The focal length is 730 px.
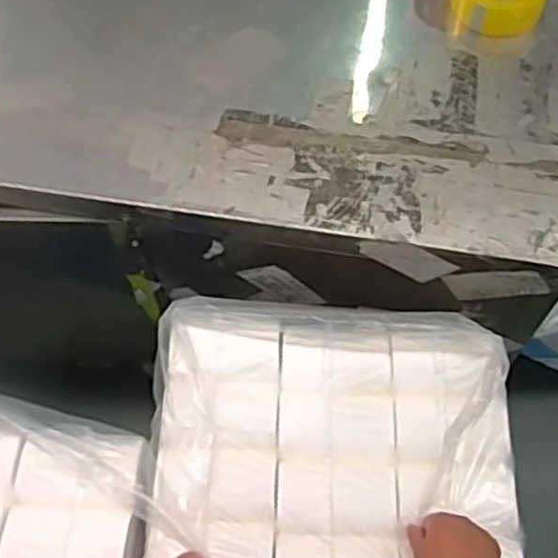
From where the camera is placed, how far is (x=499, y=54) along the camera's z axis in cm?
95.5

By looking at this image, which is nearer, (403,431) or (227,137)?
(403,431)

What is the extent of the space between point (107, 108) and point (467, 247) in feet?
1.61

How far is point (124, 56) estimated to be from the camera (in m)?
0.98

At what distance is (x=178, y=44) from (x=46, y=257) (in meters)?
0.59

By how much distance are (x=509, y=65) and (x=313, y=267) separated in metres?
0.39

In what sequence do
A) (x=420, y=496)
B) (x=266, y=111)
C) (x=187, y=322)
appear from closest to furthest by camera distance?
1. (x=420, y=496)
2. (x=187, y=322)
3. (x=266, y=111)

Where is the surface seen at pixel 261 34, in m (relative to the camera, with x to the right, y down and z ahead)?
(-0.024, -0.345, 1.007)

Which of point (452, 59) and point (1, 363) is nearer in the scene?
point (452, 59)

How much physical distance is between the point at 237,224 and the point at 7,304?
2.341 feet

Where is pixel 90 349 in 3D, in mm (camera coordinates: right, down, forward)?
(-353, 131, 1450)

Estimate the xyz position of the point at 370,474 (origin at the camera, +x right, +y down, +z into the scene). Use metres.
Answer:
(0.100, 0.208, 0.792)

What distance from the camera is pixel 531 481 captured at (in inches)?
62.32

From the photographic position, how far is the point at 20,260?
55.72 inches

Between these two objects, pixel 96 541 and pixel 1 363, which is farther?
pixel 1 363

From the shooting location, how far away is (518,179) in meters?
0.88

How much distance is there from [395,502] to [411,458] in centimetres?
4.8

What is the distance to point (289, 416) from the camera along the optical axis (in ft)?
2.69

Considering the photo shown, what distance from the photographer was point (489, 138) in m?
0.91

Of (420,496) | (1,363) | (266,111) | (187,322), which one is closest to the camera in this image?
(420,496)

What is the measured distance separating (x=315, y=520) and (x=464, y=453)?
0.17 metres

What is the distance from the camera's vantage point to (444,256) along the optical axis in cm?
86.5

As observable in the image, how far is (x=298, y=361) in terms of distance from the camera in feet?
2.75
